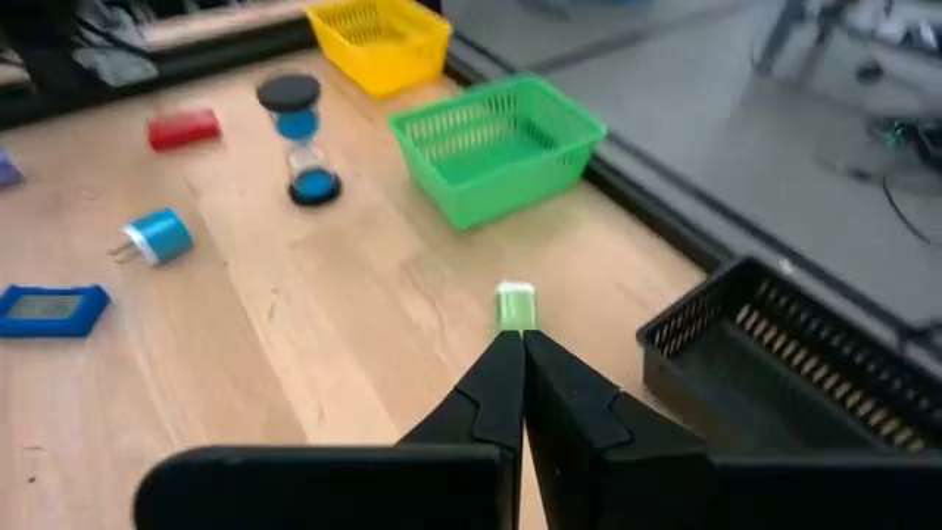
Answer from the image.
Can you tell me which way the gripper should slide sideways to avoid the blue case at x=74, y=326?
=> Right.
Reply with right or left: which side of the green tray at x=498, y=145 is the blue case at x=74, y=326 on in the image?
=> Left.
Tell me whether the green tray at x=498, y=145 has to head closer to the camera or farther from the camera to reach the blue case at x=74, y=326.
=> Closer.
